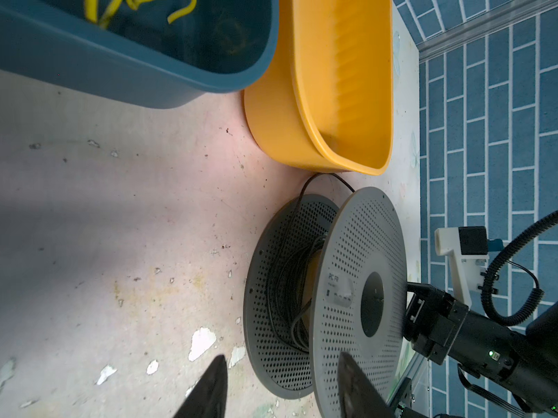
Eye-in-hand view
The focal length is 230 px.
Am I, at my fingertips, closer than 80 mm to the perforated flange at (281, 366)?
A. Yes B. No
B
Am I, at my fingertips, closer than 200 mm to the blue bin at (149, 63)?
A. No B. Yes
B
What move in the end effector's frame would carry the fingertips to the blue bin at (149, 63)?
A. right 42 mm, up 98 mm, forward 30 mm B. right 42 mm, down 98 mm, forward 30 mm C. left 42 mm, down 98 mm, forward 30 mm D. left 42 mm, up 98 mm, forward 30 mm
D
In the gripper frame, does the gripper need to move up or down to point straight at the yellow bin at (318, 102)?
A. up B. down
A
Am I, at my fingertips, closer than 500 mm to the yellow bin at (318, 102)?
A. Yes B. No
A
